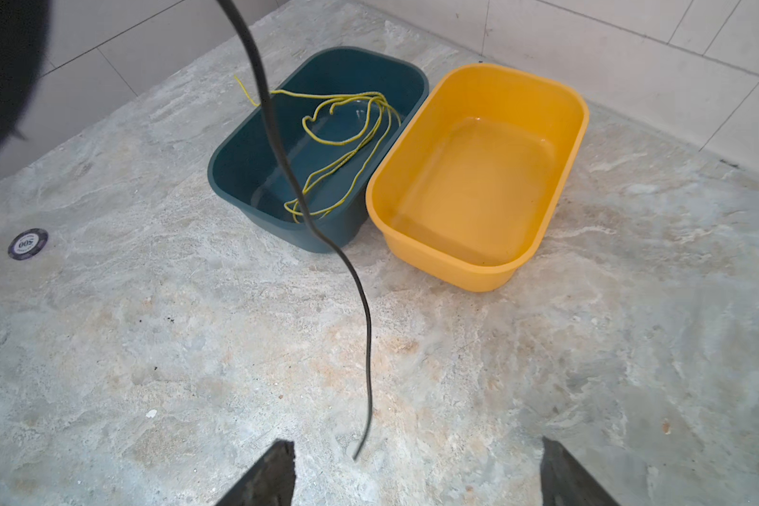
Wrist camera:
What tool-frame translation puts the tip on the yellow bin at [468, 180]?
Answer: Right 6.7 centimetres / up 1.2 centimetres / forward 32.3 centimetres
How far does the hand have to reach forward to get level with the teal bin at [249, 182]?
Answer: 31.8 centimetres
How much do I need to move up or down, in my own frame, to center the gripper on the teal bin at [249, 182]?
Answer: Up 1.2 centimetres
How far does the teal bin at [249, 182] sit to either side of the jaws?
Answer: Left 18.7 centimetres
